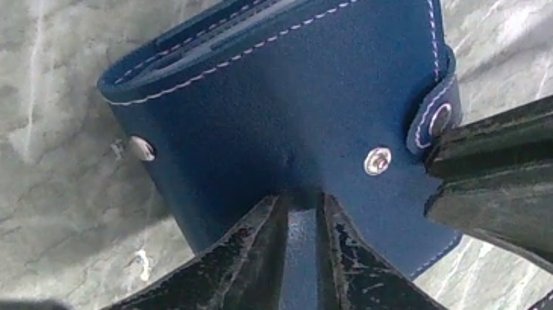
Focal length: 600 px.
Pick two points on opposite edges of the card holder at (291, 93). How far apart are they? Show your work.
Physical size ≈ 8.1 cm
Opposite edges: (176, 217), (455, 64)
Size in the image = √((455 - 176)² + (217 - 64)²) = 318 px
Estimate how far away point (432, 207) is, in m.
0.15
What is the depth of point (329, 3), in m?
0.13
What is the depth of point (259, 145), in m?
0.14
